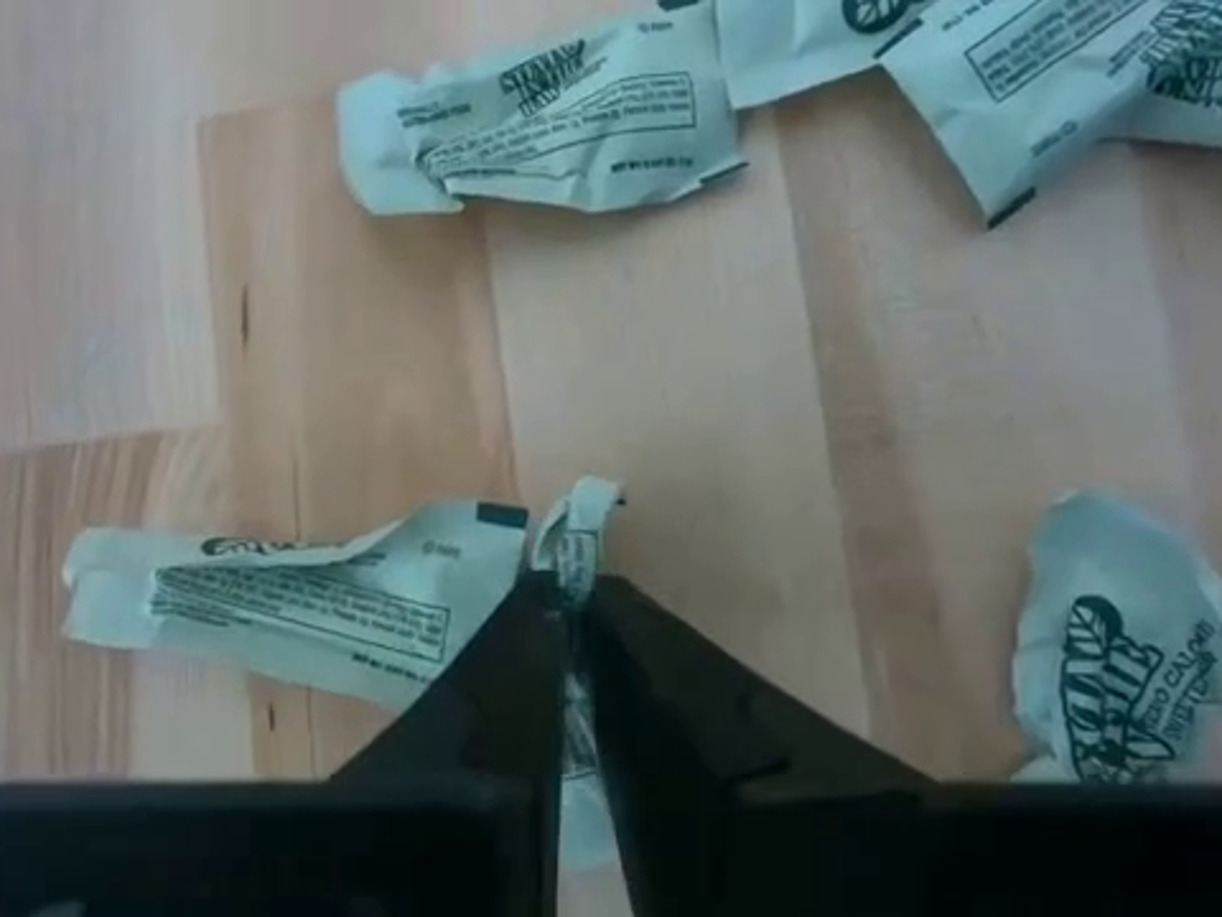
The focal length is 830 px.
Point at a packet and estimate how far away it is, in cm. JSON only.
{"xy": [581, 123], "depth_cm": 11.4}
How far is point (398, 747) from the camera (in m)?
0.062
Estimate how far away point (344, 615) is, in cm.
11.7
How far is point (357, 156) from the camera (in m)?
0.121
